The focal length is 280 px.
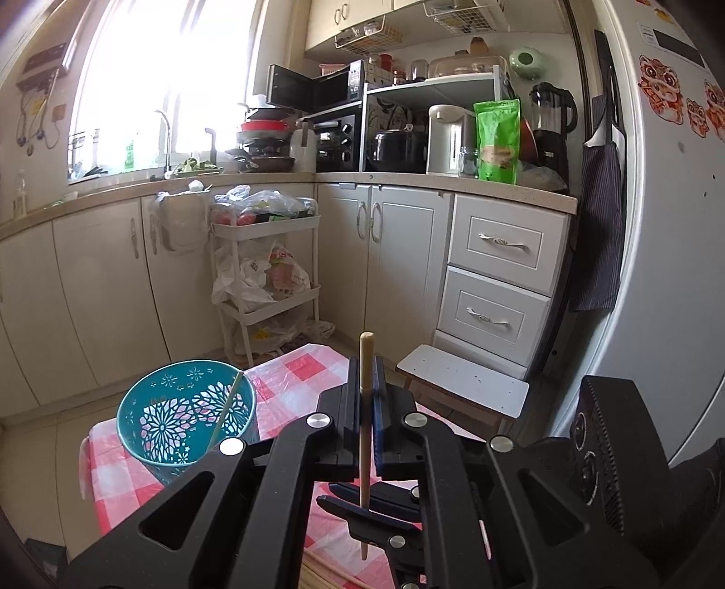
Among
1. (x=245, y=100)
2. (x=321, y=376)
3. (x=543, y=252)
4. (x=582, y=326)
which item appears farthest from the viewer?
(x=245, y=100)

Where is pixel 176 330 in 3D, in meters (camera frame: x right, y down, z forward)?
(-0.721, 0.139, 0.915)

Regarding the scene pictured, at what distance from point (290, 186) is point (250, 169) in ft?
0.618

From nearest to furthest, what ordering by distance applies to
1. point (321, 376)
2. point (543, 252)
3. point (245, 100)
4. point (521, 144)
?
point (321, 376) < point (543, 252) < point (521, 144) < point (245, 100)

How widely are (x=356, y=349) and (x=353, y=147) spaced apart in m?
0.928

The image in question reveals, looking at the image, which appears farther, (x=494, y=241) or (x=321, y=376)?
(x=494, y=241)

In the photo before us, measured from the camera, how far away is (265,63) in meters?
1.188

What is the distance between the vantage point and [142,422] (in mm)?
181

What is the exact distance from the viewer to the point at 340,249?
114.8 cm

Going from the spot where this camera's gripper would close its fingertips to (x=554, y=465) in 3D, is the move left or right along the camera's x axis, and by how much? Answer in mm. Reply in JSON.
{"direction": "right", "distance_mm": 103}

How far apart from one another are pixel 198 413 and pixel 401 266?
0.805 meters

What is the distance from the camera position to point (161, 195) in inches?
26.30

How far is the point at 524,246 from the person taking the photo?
0.628m

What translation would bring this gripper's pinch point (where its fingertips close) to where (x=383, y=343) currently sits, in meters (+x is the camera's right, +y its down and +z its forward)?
(0.093, 0.163, 0.983)

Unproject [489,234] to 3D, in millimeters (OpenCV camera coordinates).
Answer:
(352, -164, 693)

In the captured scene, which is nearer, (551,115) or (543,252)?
(543,252)

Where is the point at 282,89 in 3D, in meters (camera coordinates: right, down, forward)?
(-0.412, -1.078, 1.136)

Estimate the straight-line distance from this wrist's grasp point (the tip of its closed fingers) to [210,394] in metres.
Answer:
0.211

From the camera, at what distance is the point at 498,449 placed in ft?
0.205

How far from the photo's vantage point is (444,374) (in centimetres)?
74.9

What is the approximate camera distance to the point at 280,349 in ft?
3.365

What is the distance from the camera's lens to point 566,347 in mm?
1022

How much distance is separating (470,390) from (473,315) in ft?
0.758

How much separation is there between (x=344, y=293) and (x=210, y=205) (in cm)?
66.2

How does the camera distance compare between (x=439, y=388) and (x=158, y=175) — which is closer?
(x=439, y=388)

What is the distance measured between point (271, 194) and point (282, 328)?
20.42 inches

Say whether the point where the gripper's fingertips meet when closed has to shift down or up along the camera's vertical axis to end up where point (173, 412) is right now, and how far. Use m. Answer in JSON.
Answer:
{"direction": "down", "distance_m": 0.089}
